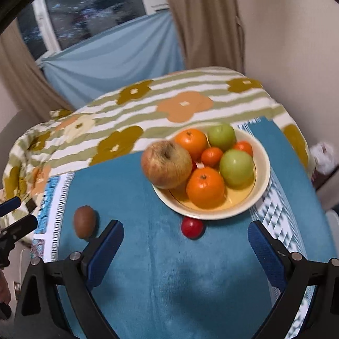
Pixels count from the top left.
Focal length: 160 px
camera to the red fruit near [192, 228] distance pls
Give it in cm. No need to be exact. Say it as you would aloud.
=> Twenty centimetres.
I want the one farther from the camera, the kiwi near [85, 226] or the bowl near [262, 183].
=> The kiwi.
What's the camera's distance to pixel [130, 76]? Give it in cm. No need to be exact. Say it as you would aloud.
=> One hundred thirty centimetres.
